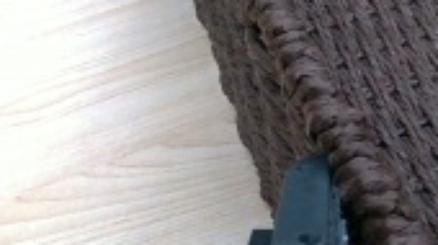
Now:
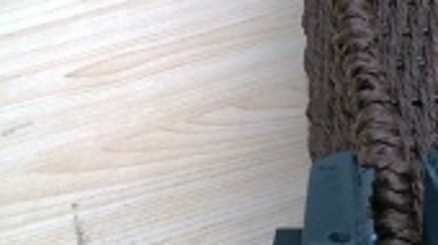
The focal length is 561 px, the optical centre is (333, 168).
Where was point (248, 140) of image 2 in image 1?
[173, 184]
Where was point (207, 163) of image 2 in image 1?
[125, 213]
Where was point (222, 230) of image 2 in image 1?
out of view
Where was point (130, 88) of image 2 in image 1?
[52, 127]
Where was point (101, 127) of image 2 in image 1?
[16, 174]
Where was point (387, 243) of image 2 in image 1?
on the gripper
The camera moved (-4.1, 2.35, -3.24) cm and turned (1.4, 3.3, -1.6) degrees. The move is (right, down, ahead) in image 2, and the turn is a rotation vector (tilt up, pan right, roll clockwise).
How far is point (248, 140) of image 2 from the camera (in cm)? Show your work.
Match in image 1: (173, 184)
Lens distortion: small
Without the rotation = (173, 184) rotated by (-1.4, -3.3, 1.6) degrees = (137, 193)
Parallax in x = 137 - 248 = -111 px
Pixels from centre = 137 - 333 = -196 px
Depth = (focal length * move right - pixels from centre * move ahead) / parallax = (561 * (-4.1) - (-196) * (-3.24)) / (-111) = (-2300.1 - 635.04) / (-111) = -2935.14 / (-111) = 26.4 cm
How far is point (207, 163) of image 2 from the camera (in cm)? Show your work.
Match in image 1: (125, 213)
Lens distortion: small
Without the rotation = (125, 213) rotated by (-1.4, -3.3, 1.6) degrees = (85, 222)
Parallax in x = 85 - 207 = -122 px
Pixels from centre = 85 - 333 = -248 px
Depth = (focal length * move right - pixels from centre * move ahead) / parallax = (561 * (-4.1) - (-248) * (-3.24)) / (-122) = (-2300.1 - 803.52) / (-122) = -3103.62 / (-122) = 25.4 cm
